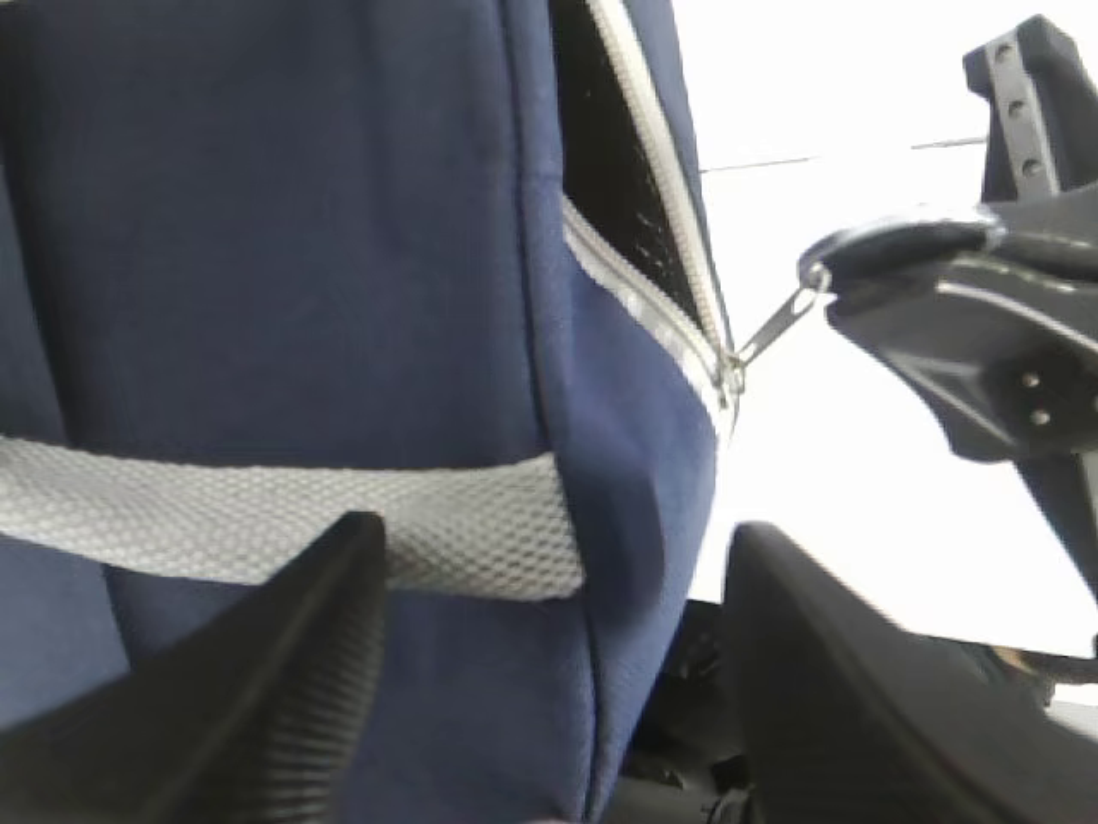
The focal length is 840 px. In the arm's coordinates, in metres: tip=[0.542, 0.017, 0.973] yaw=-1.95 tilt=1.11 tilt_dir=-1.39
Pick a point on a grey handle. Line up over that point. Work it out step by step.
Grey handle: pixel (259, 517)
Spot straight below the gripper: (470, 623)
Offset right in the image ≈ -0.022 m
Offset up in the image ≈ 0.016 m
Image right, in the arm's axes = (cos(yaw), sin(yaw)) = (cos(-1.95), sin(-1.95)) = (-0.370, -0.929)
Image up, in the arm's axes = (-sin(yaw), cos(yaw)) = (0.929, -0.370)
Move = offset right × image right + offset up × image up = -0.022 × (-0.370, -0.929) + 0.016 × (0.929, -0.370) = (0.023, 0.015) m
Goal = tip + move = (0.542, 0.017) + (0.023, 0.015) = (0.565, 0.032) m
Distance to move = √(0.023² + 0.015²) = 0.027 m
Already lined up (within 0.02 m)? 0.027 ≥ 0.02, so no
